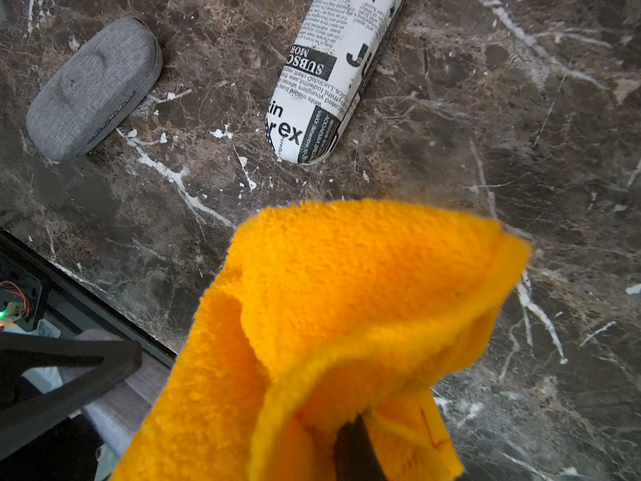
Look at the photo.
Input: how far is it the bunched orange cloth at (349, 311) to point (11, 65)
Roughly is fine. Write numbers in words.
Output: forty-nine centimetres
Input: Find the distance between point (47, 341) and point (341, 75). Roughly is fine. Write numbers in words.
Output: twenty-three centimetres
Input: More than 4 centimetres between the camera and the bunched orange cloth at (349, 311)? Write 1 for yes and 0 for no.
Output: 1
Input: Depth estimate for point (317, 189), please. Roughly is fine. Write numbers in words.
Output: twenty-four centimetres
